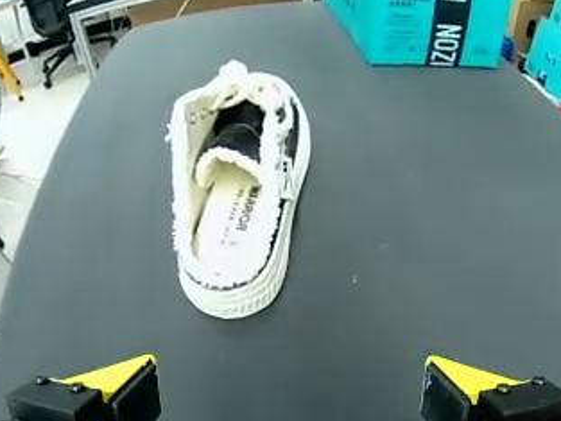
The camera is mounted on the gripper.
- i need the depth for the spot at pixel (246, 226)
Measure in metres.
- 0.277 metres
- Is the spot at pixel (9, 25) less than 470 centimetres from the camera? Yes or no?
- Yes
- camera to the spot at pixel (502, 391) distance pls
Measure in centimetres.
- 6.5 centimetres
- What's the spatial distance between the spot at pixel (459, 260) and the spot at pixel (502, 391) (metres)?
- 0.234 metres
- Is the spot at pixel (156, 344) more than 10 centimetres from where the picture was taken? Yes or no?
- Yes
